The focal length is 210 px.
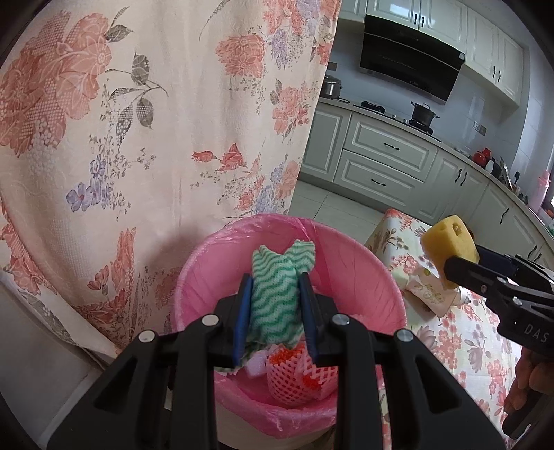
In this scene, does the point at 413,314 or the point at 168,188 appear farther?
the point at 413,314

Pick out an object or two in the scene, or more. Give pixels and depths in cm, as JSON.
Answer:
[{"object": "curtain", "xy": [138, 121], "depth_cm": 15.1}, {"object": "green wavy cloth", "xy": [277, 294], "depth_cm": 10.7}, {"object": "bin", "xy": [364, 262], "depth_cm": 25.7}]

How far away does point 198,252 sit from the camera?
0.22m

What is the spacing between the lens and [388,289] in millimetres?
216

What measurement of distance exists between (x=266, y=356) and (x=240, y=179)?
28.1 cm

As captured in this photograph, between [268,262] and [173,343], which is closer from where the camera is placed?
[173,343]

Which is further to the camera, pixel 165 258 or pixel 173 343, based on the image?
pixel 165 258

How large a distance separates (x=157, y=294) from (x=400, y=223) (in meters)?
0.53

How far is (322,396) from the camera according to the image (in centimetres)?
19.1

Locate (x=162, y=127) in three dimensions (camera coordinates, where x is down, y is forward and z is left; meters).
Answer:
(-0.104, 0.180, 0.117)

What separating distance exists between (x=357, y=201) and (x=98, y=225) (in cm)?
188.1

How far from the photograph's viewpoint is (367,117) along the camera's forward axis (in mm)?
1359

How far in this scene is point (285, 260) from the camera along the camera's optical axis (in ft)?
0.41

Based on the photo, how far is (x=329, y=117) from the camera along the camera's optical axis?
58.69 inches

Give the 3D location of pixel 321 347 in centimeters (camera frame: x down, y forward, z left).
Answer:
(4.2, 6.6, -1.6)

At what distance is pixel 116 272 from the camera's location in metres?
0.15

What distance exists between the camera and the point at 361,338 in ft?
0.21

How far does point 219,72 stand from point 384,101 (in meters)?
2.05
